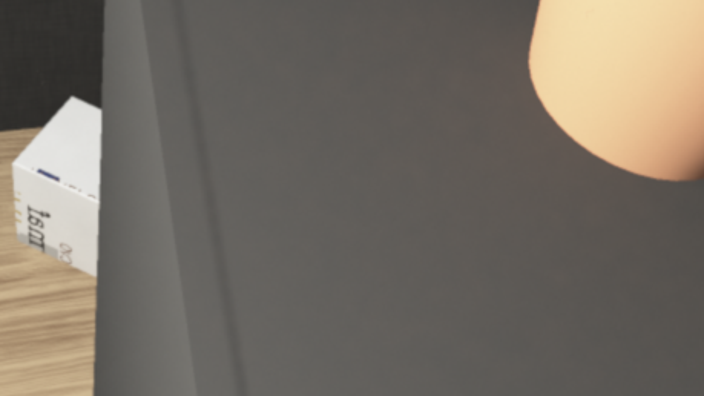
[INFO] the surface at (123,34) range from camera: 12.9 inches
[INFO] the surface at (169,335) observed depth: 10.1 inches
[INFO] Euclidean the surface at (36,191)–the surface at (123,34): 16.3 inches
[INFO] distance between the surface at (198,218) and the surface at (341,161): 1.4 inches
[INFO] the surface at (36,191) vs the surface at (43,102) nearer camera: the surface at (36,191)
